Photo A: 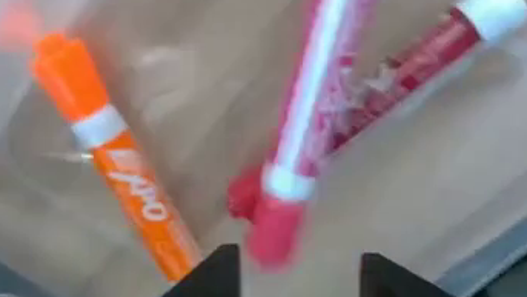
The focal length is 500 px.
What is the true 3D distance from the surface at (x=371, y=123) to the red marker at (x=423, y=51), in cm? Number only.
3.1
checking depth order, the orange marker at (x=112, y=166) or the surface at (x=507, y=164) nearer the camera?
orange marker at (x=112, y=166)
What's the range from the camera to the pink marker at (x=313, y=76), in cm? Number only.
16.0
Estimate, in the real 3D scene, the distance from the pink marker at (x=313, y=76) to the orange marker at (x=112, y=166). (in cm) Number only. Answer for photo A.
7.6
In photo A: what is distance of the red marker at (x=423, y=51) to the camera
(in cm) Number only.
16.8
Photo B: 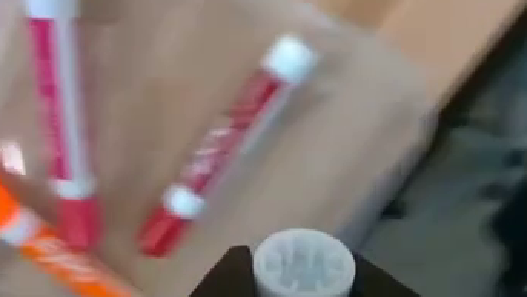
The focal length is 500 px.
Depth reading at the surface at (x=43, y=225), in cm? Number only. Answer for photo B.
21.6
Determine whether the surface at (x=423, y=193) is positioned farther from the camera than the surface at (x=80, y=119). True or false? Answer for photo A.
True.
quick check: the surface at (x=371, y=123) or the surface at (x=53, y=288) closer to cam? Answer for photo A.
surface at (x=371, y=123)
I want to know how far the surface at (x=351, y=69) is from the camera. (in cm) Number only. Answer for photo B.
24.1
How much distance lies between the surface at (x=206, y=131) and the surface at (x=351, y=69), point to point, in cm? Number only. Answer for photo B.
7.5
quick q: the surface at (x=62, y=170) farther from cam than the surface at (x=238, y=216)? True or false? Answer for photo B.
False.
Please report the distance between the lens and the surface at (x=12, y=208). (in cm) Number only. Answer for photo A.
20.3
